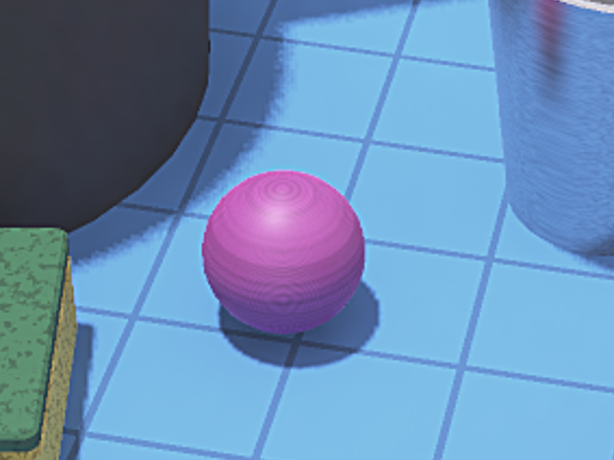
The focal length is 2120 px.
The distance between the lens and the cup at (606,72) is 0.502 metres.
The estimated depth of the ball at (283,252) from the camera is 0.501 metres.
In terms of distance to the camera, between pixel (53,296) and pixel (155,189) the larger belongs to pixel (155,189).
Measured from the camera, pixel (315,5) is 0.638 metres away.
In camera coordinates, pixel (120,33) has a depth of 0.535 metres.
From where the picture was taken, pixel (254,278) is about 0.503 metres away.
